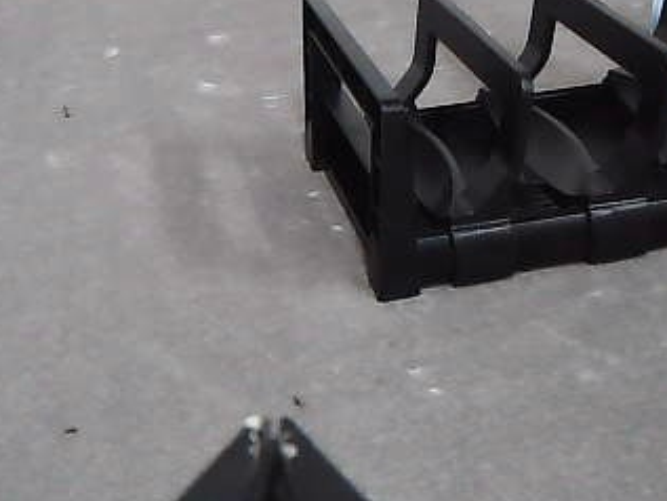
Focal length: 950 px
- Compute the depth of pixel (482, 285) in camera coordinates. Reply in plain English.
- I'd estimate 36.3 centimeters.
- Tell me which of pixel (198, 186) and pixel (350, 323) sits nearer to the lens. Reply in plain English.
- Pixel (350, 323) is closer to the camera.
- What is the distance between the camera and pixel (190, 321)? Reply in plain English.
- Roughly 34.5 centimeters.
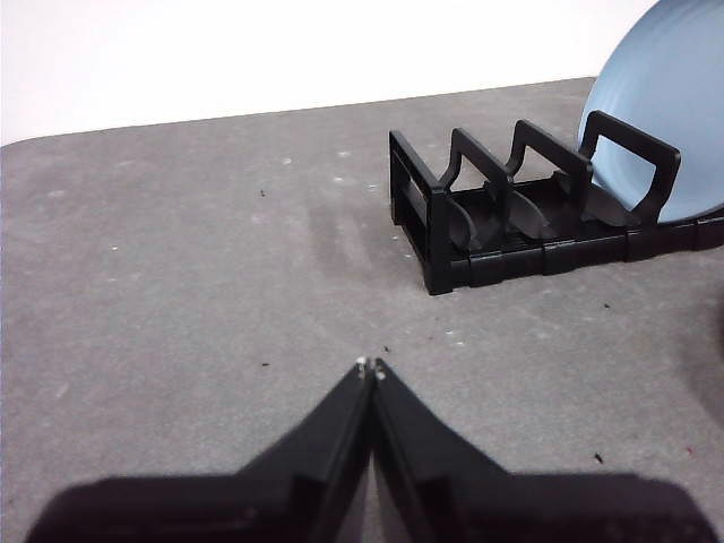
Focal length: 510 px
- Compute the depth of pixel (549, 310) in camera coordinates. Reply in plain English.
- I'd estimate 33.3 centimeters.
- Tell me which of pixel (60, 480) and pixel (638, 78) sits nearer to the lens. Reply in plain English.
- Pixel (60, 480) is closer to the camera.
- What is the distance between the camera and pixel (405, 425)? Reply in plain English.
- Roughly 9.3 centimeters.
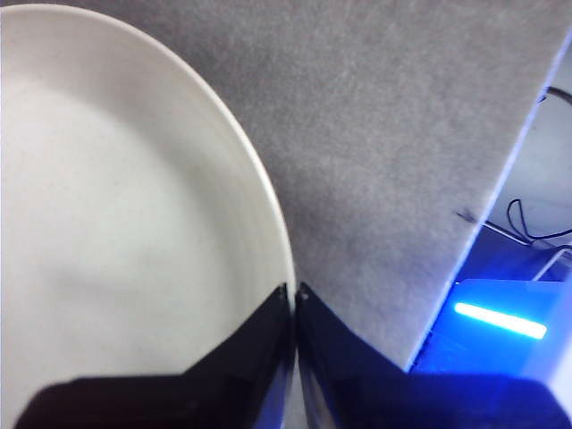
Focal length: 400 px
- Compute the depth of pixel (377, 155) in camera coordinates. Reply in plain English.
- I'd estimate 18.1 centimeters.
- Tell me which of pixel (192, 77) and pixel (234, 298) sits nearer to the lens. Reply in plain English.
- Pixel (192, 77) is closer to the camera.
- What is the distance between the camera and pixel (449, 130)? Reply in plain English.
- Roughly 17.8 centimeters.
